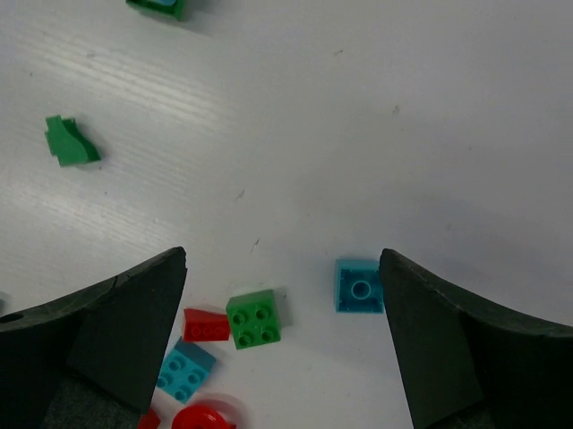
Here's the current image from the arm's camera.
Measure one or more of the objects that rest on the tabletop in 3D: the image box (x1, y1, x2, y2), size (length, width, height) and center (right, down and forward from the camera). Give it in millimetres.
green toy block: [226, 290, 281, 349]; [34, 33, 22]; [-22, 71, 245] mm

